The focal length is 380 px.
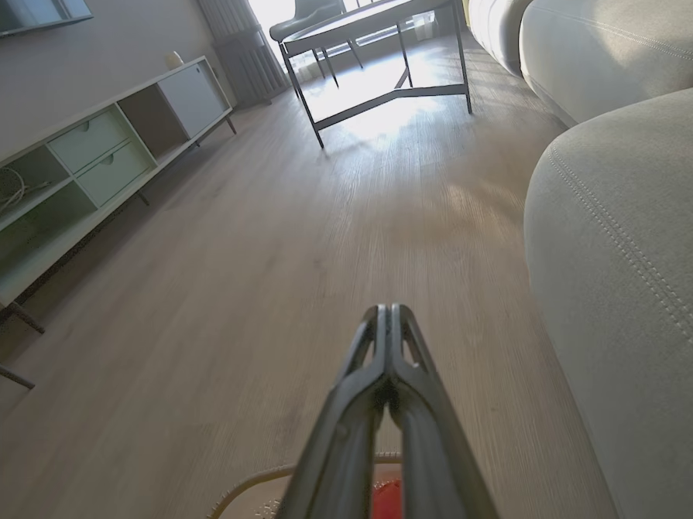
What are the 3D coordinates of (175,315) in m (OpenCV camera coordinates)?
(-0.477, 0.157, 1.133)

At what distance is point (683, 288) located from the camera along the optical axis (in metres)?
0.23

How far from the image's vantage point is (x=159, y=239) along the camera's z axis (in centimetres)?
164.6

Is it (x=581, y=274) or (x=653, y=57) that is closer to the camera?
(x=581, y=274)

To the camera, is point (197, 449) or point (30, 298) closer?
point (197, 449)

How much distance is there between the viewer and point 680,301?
8.91 inches

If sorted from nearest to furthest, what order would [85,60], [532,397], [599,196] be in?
[599,196] → [532,397] → [85,60]

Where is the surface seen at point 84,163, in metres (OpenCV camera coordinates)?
(-1.027, -0.379, 1.590)

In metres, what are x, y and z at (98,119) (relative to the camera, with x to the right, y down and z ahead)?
(-1.028, -0.586, 1.675)

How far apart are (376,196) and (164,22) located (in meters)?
2.48

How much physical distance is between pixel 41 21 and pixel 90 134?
762mm

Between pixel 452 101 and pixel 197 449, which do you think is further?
pixel 452 101

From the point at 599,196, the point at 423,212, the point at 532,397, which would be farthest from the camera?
the point at 423,212

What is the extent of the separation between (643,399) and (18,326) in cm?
187.8

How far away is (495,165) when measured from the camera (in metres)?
1.09

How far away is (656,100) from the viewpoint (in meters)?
0.39

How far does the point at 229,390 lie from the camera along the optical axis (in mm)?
813

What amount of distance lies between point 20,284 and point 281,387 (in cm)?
111.2

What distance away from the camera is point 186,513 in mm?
625

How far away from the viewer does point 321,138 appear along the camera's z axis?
1937 mm

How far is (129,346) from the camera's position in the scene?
1.10m

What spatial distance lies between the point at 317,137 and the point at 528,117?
944mm

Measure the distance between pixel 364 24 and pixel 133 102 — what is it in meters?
1.34
